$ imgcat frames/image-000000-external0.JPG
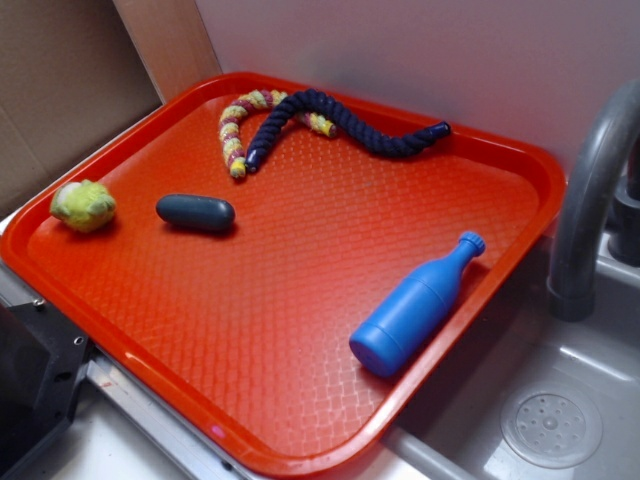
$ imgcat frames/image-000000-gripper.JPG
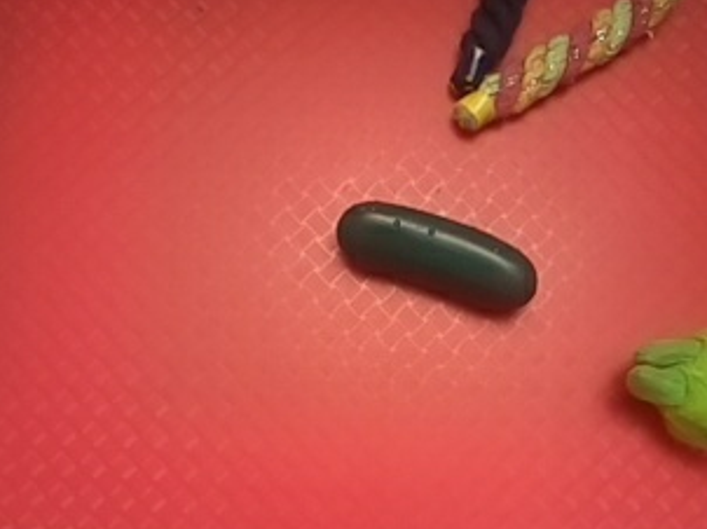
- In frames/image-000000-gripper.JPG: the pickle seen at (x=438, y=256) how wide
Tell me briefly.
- Something like 2.9 centimeters.
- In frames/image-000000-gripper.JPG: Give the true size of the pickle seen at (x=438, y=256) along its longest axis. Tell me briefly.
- That's around 7.6 centimeters.
